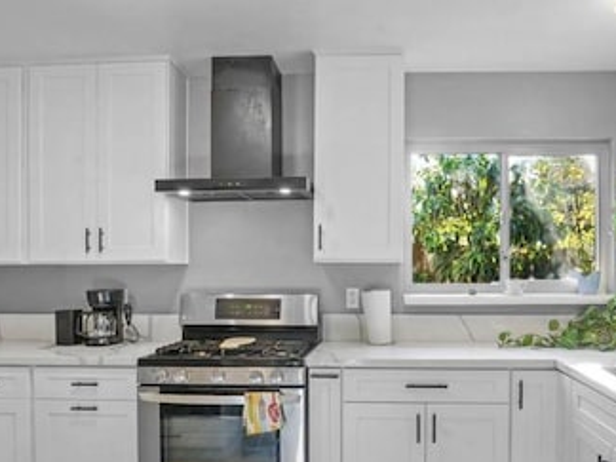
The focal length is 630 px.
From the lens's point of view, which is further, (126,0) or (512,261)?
(512,261)

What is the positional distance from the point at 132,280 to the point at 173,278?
242mm

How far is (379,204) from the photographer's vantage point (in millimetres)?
3215

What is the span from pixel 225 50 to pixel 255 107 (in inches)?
12.5

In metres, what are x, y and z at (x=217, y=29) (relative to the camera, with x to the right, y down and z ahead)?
(-0.40, -0.93, 3.07)

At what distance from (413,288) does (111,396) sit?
1664 millimetres

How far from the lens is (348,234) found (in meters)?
3.23

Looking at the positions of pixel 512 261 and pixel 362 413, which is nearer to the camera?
pixel 362 413

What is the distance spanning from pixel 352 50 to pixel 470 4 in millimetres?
730

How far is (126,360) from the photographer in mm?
2974

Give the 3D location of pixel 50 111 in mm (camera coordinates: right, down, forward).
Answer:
(-1336, -615, 3520)

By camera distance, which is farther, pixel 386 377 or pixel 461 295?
pixel 461 295

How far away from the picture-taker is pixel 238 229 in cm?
360

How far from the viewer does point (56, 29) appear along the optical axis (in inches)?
123

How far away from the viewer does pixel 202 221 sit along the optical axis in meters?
3.64

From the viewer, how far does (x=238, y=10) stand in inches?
112

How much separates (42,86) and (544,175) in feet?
9.06

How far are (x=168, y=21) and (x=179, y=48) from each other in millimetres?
332

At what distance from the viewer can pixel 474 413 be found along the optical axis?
2.72 metres

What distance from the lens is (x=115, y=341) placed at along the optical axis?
3.44 meters

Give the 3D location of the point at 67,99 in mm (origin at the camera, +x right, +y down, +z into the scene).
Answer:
(-1242, -673, 3506)
